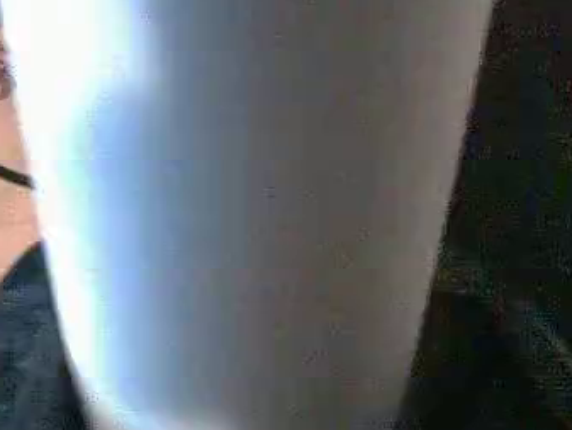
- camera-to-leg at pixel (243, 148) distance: 51 mm.
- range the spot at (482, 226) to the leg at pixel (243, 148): 311 mm.
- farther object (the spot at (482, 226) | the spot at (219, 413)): The spot at (482, 226).
